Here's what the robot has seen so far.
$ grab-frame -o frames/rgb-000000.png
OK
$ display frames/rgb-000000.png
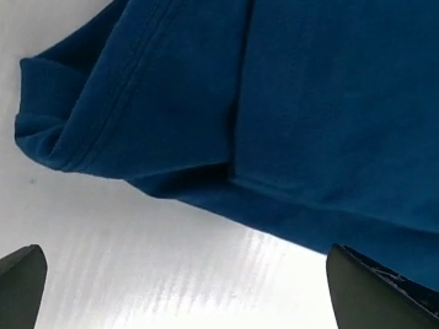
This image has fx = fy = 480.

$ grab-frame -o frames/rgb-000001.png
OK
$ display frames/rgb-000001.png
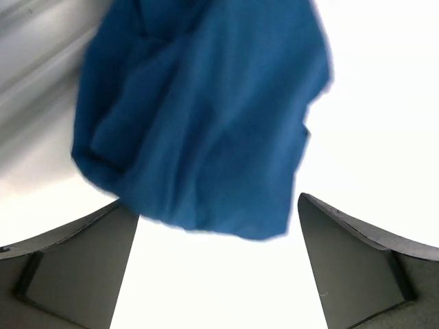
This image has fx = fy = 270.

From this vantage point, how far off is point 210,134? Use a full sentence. In camera coordinates, point 210,134 has a depth of 157 mm.
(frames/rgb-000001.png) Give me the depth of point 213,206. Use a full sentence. Seen from the camera, point 213,206 lies at a depth of 159 mm.
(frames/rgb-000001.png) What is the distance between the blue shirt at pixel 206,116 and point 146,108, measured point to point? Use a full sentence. The distance from the blue shirt at pixel 206,116 to point 146,108 is 34 mm.
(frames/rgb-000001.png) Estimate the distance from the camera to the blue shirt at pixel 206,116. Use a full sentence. Looking through the camera, the blue shirt at pixel 206,116 is about 155 mm away.
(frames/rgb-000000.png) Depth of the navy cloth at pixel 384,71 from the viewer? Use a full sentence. The camera is separated from the navy cloth at pixel 384,71 by 192 mm.
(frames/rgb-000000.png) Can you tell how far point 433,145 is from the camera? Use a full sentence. From the lens, point 433,145 is about 198 mm away.
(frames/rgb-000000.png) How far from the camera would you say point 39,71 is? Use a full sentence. The z-distance from the camera to point 39,71 is 172 mm.
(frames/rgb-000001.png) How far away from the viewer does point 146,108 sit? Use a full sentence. The z-distance from the camera to point 146,108 is 146 mm.
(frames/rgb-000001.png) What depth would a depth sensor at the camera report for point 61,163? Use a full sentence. Point 61,163 has a depth from the camera of 173 mm.
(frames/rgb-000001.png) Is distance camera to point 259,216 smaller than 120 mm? No
